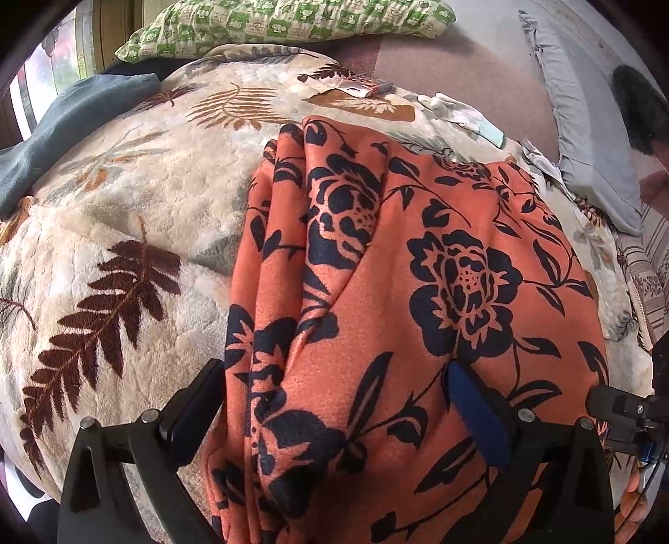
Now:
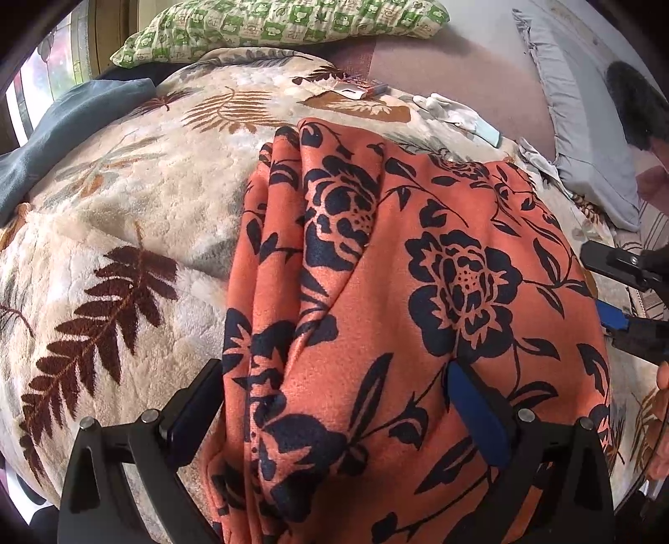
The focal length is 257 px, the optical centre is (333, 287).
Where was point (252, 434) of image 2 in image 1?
[252, 429]
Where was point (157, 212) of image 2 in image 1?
[161, 207]
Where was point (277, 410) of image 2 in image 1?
[278, 406]
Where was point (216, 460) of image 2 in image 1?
[216, 455]
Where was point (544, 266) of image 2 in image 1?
[544, 266]
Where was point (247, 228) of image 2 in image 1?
[251, 225]
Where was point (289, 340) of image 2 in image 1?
[291, 337]
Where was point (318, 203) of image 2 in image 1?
[321, 201]
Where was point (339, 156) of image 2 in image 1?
[343, 155]
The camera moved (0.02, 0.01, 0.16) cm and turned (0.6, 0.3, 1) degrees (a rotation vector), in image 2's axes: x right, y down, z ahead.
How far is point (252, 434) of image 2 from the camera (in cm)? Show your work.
Match in image 1: (252, 429)
Lens distortion: too large to triangulate
Depth ~ 6.9 cm
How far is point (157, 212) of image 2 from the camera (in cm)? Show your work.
Match in image 1: (161, 207)
Lens distortion: too large to triangulate
Depth ~ 14.9 cm
